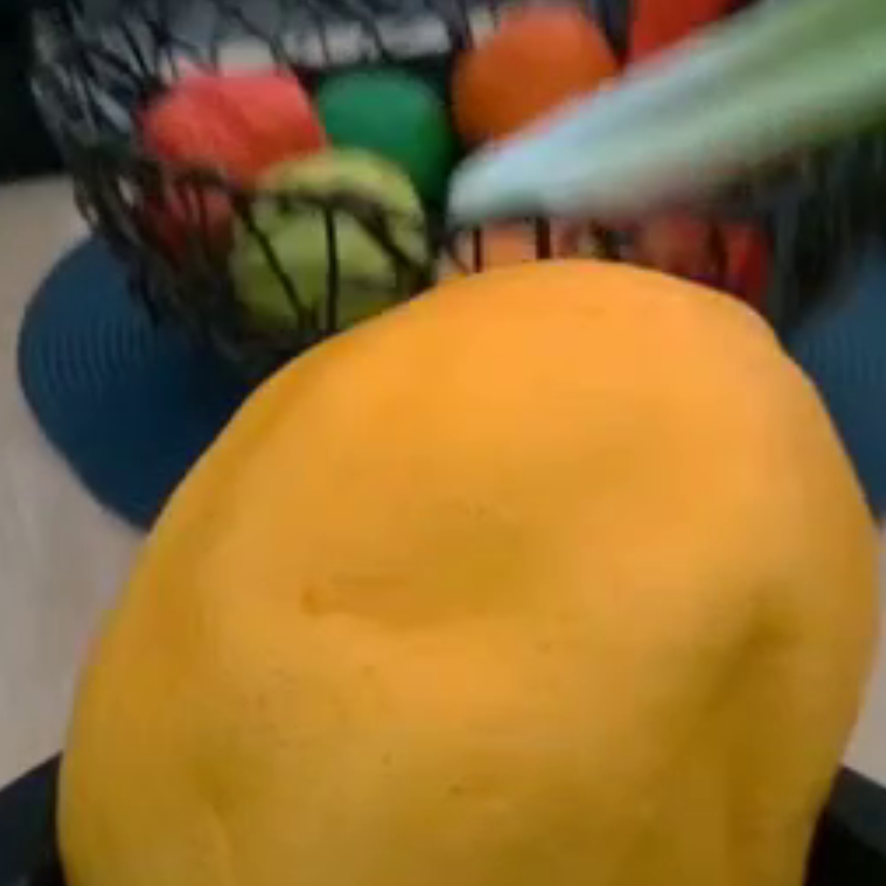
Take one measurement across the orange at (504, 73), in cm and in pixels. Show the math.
Physical size ~ 6.5 cm
Edges: (452, 102), (597, 24)
Size in the image = sqrt((597 - 452)**2 + (102 - 24)**2) = 165 px
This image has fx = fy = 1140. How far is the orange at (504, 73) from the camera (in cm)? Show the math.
Depth = focal length * physical size / size in the image = 1140 * 6.5 / 165 = 44.9 cm
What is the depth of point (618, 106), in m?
0.40
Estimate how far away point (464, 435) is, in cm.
7.5
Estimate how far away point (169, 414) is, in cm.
41.6
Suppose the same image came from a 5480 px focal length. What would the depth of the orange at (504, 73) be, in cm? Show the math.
Depth = focal length * physical size / size in the image = 5480 * 6.5 / 165 = 215.9 cm
